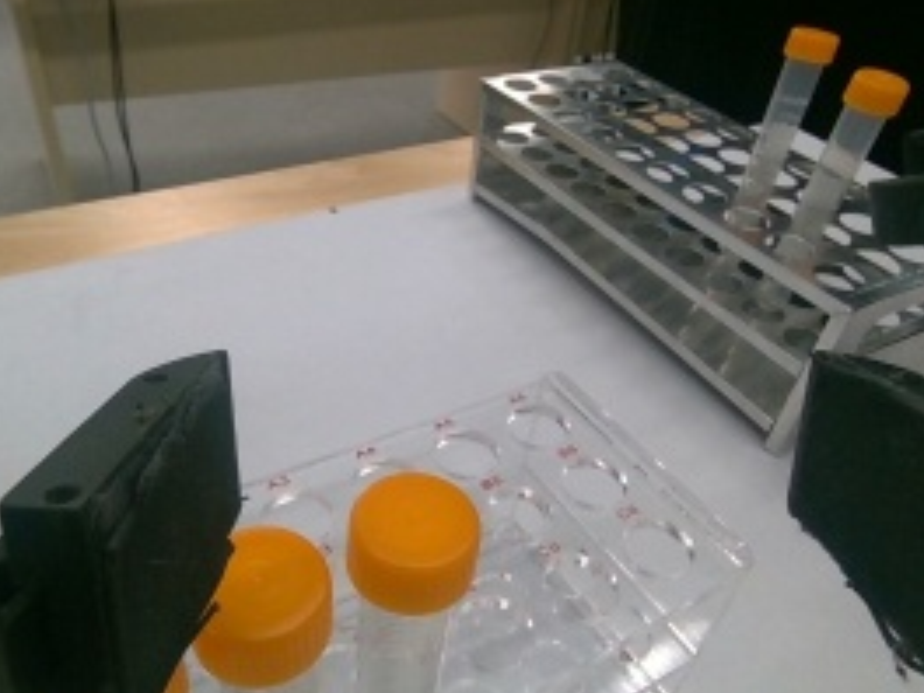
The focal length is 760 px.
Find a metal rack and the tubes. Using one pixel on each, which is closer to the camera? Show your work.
Metal rack: at (694, 211), depth ≈ 31.3 cm
Tubes: at (414, 544), depth ≈ 11.3 cm
Compare the depths: 11.3 < 31.3
Closer: tubes
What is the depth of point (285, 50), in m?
1.501
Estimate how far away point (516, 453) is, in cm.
20.0
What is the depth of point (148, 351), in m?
0.328
